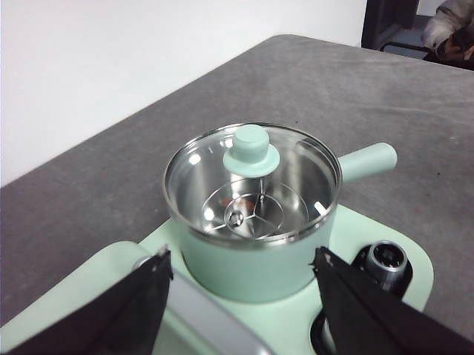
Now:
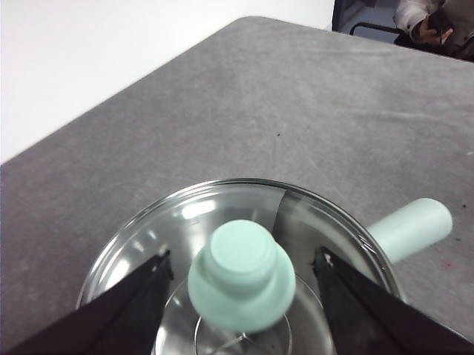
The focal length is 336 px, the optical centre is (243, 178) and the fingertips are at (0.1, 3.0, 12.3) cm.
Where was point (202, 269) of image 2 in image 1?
[231, 152]
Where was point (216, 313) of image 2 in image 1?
[237, 169]
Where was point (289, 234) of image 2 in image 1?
[289, 163]
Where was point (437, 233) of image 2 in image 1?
[385, 163]
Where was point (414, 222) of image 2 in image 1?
[370, 156]
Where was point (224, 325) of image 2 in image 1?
[241, 173]
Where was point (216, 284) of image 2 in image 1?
[238, 157]
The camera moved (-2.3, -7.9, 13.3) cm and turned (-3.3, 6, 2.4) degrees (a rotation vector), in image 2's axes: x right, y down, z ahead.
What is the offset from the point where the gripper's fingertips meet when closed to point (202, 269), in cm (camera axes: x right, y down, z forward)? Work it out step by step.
Same point in image 1: (231, 152)
Lens distortion: small
Without the rotation = (231, 152) rotated by (3.3, -6, -2.4) degrees = (194, 133)
Parallax in y = 133 − 269 = -136 px
Pixels from centre = 133 − 178 = -45 px
Depth = (focal length × move down − pixels from centre × move ahead) / parallax = (336 × (-7.9) − (-45) × 13.3) / (-136) = (-2654.4 − (-598.5)) / (-136) = -2055.9 / (-136) = 15.1 cm
Right of the camera = (x − centre x) × depth / focal length = (202 − 243) × 15.1 / 336 = -1.8 cm
Down from the camera = (y − centre y) × depth / focal length = (269 − 178) × 15.1 / 336 = 4.1 cm
From the fingertips = (right, down, depth) − fingertips = (-1.8, 4.1, 15.1) − (0.1, 3.0, 12.3) = (-1.9, 1.1, 2.8) cm
Between the fingers? no
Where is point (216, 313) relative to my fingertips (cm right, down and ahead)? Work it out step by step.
Same point in image 1: (237, 169)
Lens distortion: small
Without the rotation = (237, 169) rotated by (3.3, -6, -2.4) degrees = (201, 150)
Parallax in y = 150 − 313 = -163 px
Pixels from centre = 150 − 178 = -28 px
Depth = (focal length × move down − pixels from centre × move ahead) / parallax = (336 × (-7.9) − (-28) × 13.3) / (-163) = (-2654.4 − (-372.4)) / (-163) = -2282 / (-163) = 14.0 cm
Right of the camera = (x − centre x) × depth / focal length = (216 − 243) × 14.0 / 336 = -1.1 cm
Down from the camera = (y − centre y) × depth / focal length = (313 − 178) × 14.0 / 336 = 5.6 cm
From the fingertips = (right, down, depth) − fingertips = (-1.1, 5.6, 14.0) − (0.1, 3.0, 12.3) = (-1.2, 2.6, 1.7) cm
Between the fingers? no
